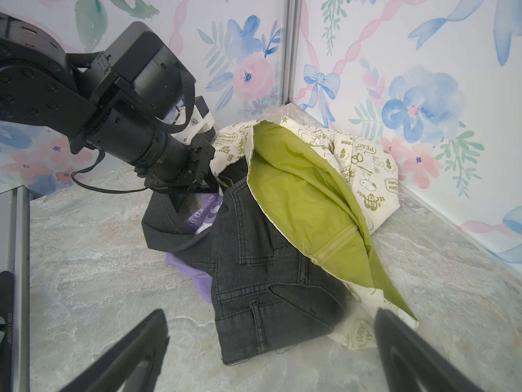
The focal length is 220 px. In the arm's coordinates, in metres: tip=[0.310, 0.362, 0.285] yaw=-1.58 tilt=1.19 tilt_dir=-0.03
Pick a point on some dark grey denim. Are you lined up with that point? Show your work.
Dark grey denim: at (278, 300)
Spot straight below the gripper: (261, 376)
Gap right in the image ≈ 0.021 m
Gap up in the image ≈ 0.076 m
Image right, in the arm's axes = (cos(yaw), sin(yaw)) = (cos(-1.58), sin(-1.58)) = (-0.009, -1.000)
Image up, in the arm's axes = (-sin(yaw), cos(yaw)) = (1.000, -0.009)
Move = gap right × image right + gap up × image up = 0.021 × (-0.009, -1.000) + 0.076 × (1.000, -0.009) = (0.076, -0.022) m
New position = tip + move = (0.310, 0.362) + (0.076, -0.022) = (0.386, 0.340) m
Distance to move = √(0.076² + (-0.022)²) = 0.079 m
Lined up (within 0.02 m)? 0.079 ≥ 0.02, so no
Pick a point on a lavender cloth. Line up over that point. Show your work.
Lavender cloth: at (202, 279)
Spot straight below the gripper: (261, 376)
Gap right in the image ≈ -0.098 m
Gap up in the image ≈ 0.114 m
Image right, in the arm's axes = (cos(yaw), sin(yaw)) = (cos(-1.58), sin(-1.58)) = (-0.009, -1.000)
Image up, in the arm's axes = (-sin(yaw), cos(yaw)) = (1.000, -0.009)
Move = gap right × image right + gap up × image up = -0.098 × (-0.009, -1.000) + 0.114 × (1.000, -0.009) = (0.115, 0.097) m
New position = tip + move = (0.310, 0.362) + (0.115, 0.097) = (0.425, 0.459) m
Distance to move = √(0.115² + 0.097²) = 0.150 m
Already lined up (within 0.02 m)? 0.150 ≥ 0.02, so no
